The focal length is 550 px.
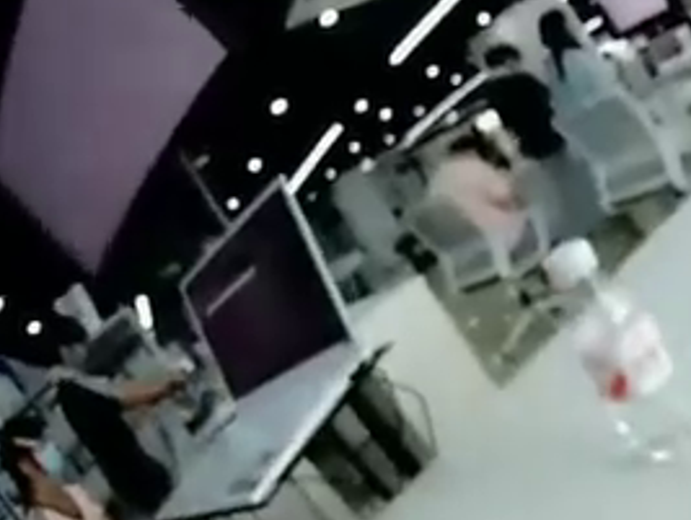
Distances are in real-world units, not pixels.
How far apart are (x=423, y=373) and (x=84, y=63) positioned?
1668 mm

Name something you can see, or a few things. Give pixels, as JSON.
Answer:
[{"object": "upright water bottle", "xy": [619, 368]}]

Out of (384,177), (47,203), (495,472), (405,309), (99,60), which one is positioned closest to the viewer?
(495,472)

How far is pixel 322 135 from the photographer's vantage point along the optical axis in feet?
16.741

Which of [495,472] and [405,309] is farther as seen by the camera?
[405,309]

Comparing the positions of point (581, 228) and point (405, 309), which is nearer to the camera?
point (405, 309)

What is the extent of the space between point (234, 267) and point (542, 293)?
2288mm

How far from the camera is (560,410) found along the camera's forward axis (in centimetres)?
50.7

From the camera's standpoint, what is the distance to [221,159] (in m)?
4.966

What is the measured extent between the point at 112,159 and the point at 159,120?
5.13 inches

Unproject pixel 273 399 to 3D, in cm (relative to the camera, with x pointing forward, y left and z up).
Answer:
(72.6, 10.2, -18.3)

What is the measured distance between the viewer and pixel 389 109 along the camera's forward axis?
16.191 ft

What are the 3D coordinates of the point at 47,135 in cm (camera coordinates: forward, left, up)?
(77.2, 48.3, 21.5)

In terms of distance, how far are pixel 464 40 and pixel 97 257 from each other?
4344mm

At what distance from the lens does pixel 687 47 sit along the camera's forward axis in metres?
2.675

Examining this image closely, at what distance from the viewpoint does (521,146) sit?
3.339 m

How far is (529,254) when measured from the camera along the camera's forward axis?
8.592ft

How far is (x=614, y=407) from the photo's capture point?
0.342 m
